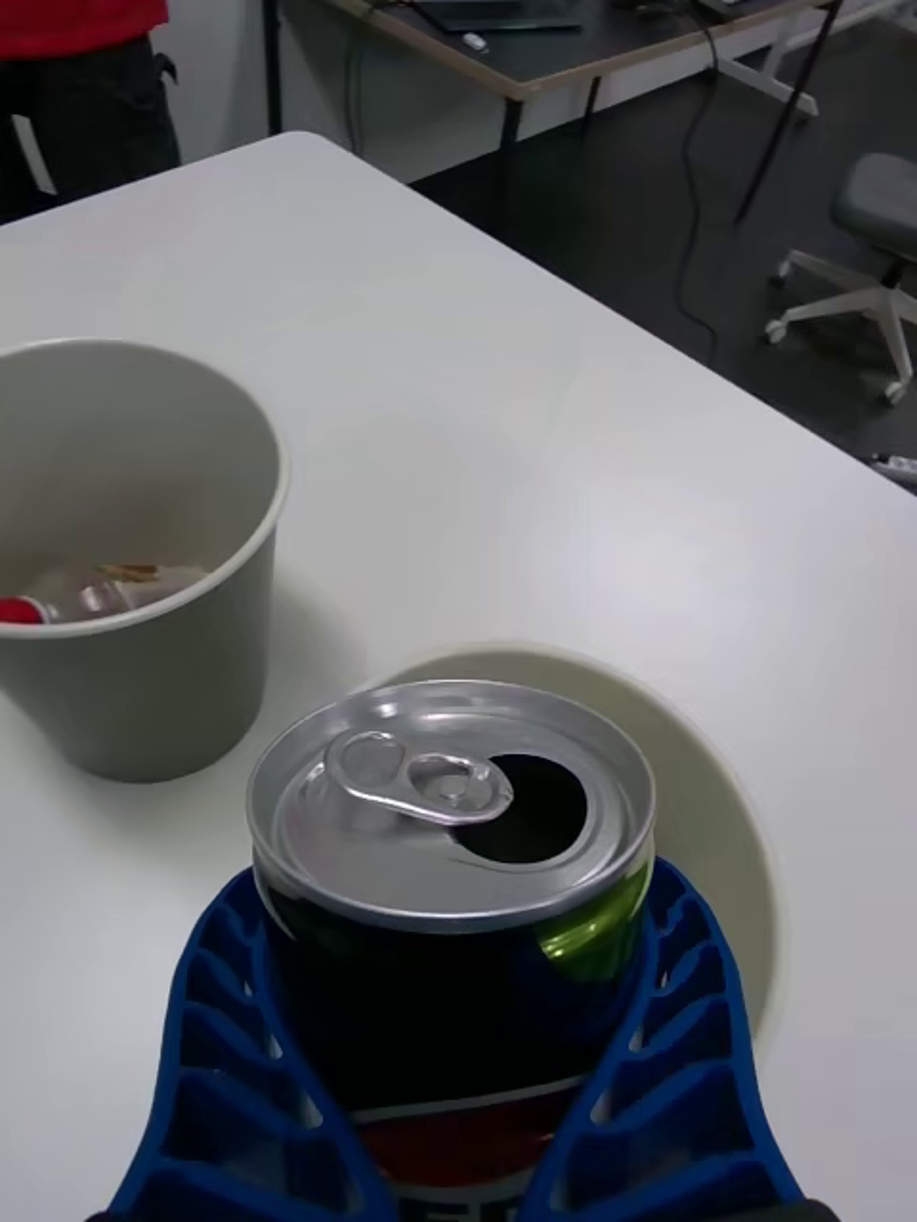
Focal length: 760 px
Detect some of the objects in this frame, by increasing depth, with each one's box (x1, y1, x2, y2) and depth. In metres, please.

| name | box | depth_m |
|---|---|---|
| plastic bottle | [0, 563, 206, 624] | 0.464 |
| dark desk | [262, 0, 842, 220] | 1.410 |
| black laptop | [415, 0, 583, 34] | 1.493 |

